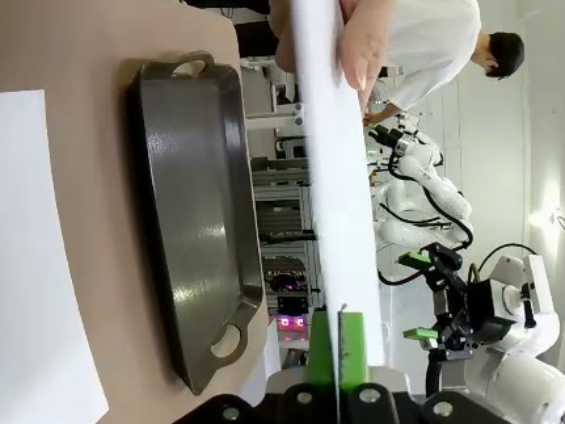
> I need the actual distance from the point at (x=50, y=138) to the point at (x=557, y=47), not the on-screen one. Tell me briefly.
The estimated distance from the point at (x=557, y=47) to the point at (x=50, y=138) is 466.6 centimetres.
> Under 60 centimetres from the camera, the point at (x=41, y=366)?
Yes
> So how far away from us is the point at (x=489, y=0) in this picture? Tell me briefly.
Along the camera's viewing axis, the point at (x=489, y=0) is 453.7 centimetres out.
